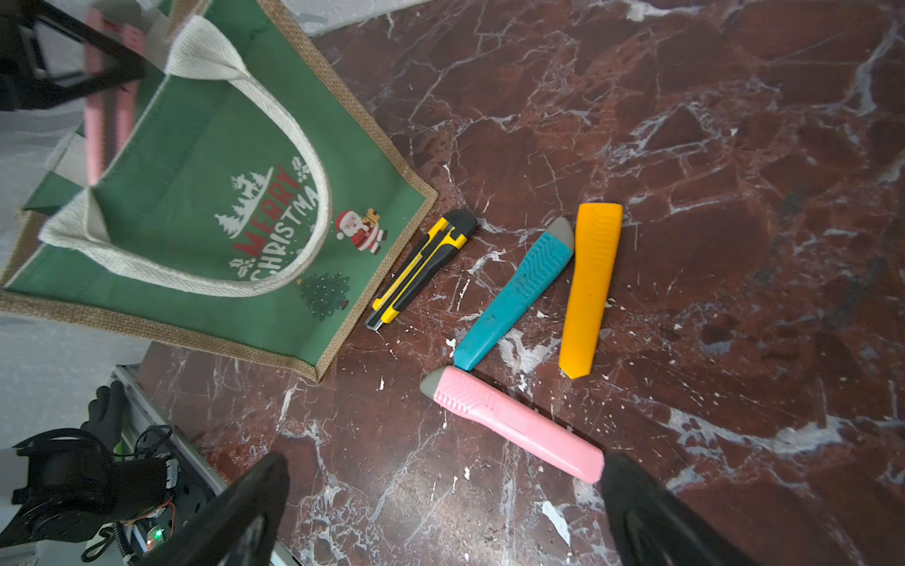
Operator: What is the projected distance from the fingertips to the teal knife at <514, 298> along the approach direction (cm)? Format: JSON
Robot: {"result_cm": 18.7}
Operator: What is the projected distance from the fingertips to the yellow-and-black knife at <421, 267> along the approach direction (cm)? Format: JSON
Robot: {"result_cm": 24.6}
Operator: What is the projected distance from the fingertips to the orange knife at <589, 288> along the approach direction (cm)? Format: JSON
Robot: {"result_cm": 16.9}
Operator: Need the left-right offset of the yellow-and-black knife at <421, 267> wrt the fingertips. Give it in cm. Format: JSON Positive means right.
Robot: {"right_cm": -2.4}
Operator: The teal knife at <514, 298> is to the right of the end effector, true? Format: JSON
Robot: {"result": true}
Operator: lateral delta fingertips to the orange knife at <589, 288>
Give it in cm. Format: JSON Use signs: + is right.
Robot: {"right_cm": 11.9}
